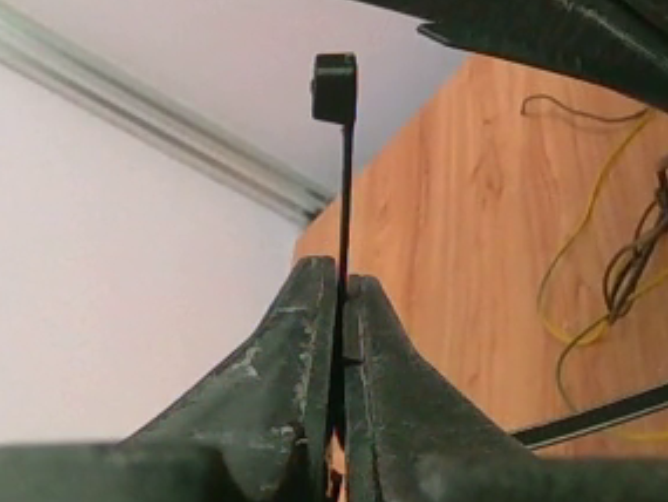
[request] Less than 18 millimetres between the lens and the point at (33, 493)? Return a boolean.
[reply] false
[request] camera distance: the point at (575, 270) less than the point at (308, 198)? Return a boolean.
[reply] true
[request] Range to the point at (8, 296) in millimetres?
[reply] The point at (8, 296) sits about 685 millimetres away.
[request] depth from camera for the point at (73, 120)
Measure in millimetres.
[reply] The depth is 817 millimetres.
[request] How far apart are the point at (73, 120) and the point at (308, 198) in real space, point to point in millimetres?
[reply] I'd say 232 millimetres.
